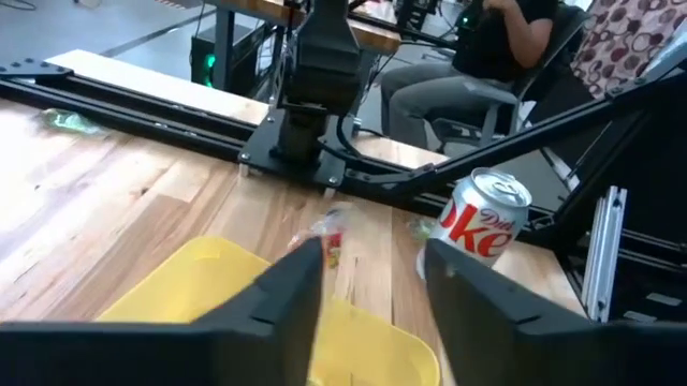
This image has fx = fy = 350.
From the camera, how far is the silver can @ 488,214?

28.4 cm

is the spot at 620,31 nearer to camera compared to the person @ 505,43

No

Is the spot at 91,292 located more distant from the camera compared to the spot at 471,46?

No

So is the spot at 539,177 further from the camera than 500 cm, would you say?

No

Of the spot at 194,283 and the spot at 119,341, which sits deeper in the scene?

The spot at 194,283

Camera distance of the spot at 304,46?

33.7 cm

